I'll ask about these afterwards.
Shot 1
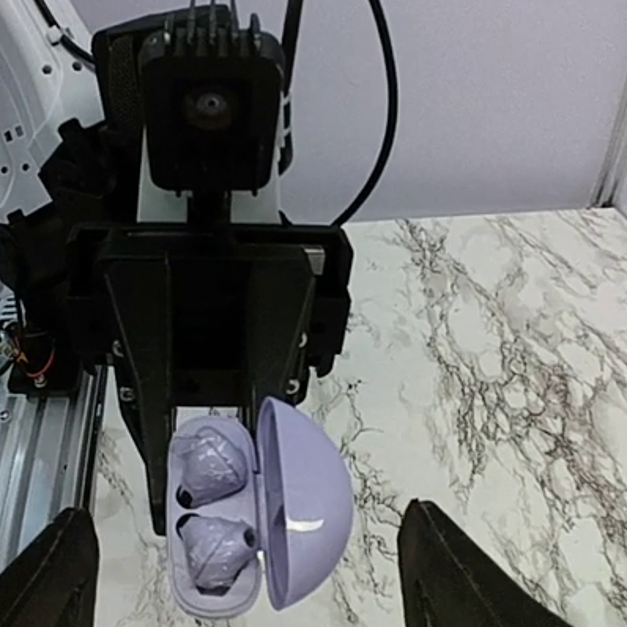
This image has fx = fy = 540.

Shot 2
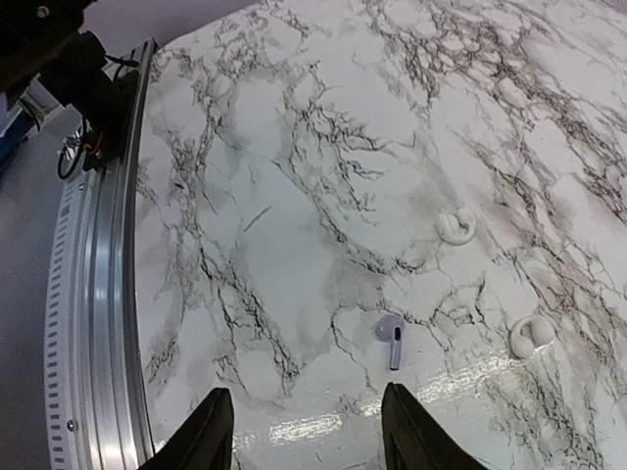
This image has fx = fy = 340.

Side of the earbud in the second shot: right.
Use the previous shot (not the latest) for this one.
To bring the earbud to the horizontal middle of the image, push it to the right.
